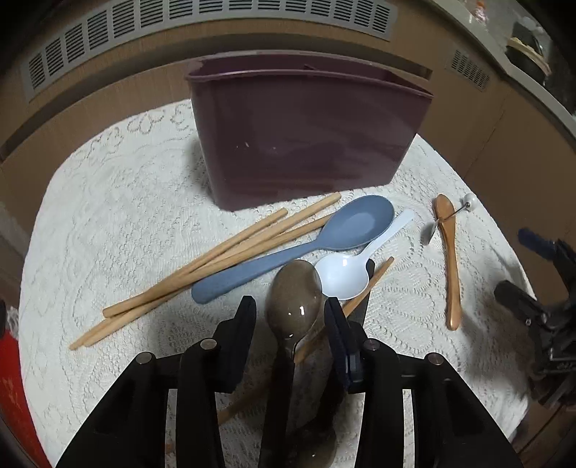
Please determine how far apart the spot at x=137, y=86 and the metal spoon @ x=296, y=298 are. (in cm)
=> 33.1
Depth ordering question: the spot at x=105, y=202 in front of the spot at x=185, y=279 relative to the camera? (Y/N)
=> N
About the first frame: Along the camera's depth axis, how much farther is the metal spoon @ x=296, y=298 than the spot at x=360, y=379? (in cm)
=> 5.5
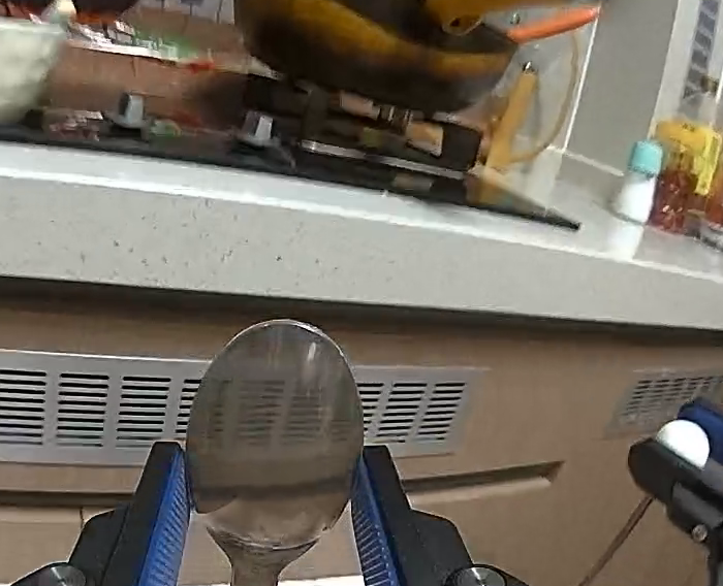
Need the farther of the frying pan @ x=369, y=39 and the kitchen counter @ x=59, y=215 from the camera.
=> frying pan
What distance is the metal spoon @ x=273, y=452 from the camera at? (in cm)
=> 12.1
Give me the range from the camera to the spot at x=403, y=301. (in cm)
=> 39.4
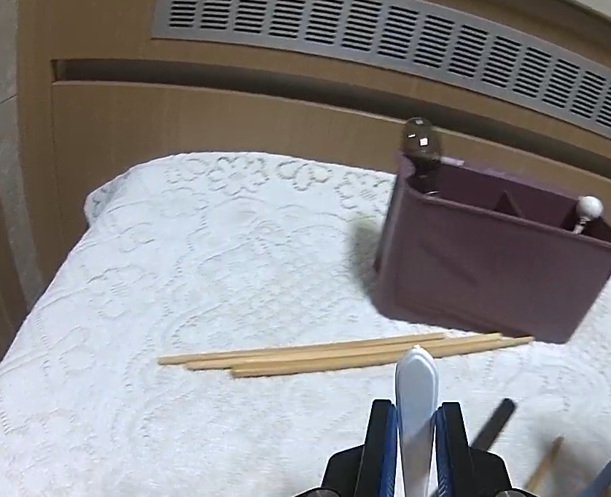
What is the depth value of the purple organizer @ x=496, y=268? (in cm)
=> 30.0
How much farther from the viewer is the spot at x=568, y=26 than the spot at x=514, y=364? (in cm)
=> 7.1
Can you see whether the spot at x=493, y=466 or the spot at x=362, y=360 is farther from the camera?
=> spot at x=362, y=360
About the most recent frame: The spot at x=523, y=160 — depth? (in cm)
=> 47.5
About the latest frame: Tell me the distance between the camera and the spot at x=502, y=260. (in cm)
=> 29.6
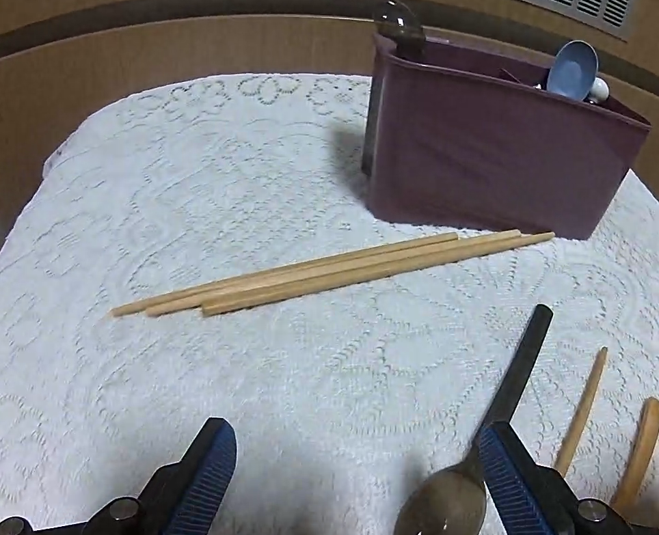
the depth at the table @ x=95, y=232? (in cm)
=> 24.5
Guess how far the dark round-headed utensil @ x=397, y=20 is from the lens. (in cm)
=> 24.7
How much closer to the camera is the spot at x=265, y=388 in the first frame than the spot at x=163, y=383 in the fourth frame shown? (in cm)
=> 7.1
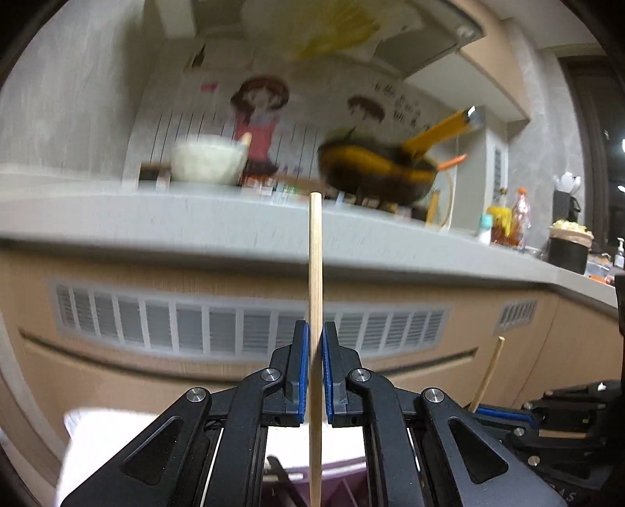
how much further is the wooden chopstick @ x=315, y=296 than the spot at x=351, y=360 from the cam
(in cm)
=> 2.6
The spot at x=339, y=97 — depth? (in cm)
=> 75.3
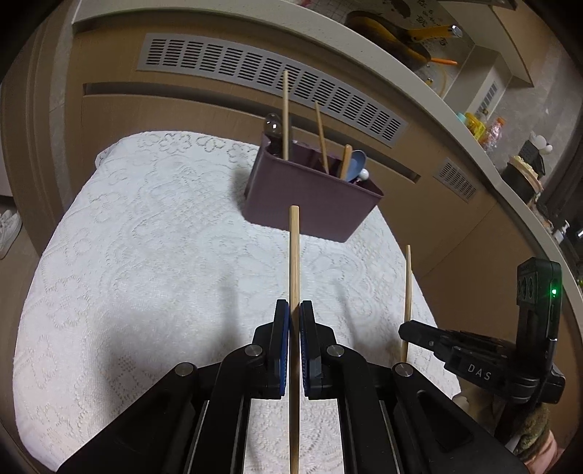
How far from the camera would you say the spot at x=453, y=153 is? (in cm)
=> 49.7
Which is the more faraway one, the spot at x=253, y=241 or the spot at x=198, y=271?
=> spot at x=253, y=241
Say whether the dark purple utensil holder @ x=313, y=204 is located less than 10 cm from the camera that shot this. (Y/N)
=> N
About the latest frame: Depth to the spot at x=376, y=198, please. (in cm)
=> 30.7
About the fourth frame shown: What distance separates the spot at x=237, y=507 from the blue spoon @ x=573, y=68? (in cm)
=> 34.2
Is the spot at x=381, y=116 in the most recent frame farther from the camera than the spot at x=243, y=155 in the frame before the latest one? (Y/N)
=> Y
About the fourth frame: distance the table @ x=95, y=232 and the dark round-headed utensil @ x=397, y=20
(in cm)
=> 24.2
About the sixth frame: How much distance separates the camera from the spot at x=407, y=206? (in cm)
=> 64.0
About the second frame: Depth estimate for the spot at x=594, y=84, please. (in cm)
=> 112.2
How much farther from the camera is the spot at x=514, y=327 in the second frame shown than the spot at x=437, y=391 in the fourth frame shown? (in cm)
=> 30.3
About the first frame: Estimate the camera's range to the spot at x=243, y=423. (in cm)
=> 9.2
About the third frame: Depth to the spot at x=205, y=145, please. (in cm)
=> 50.8
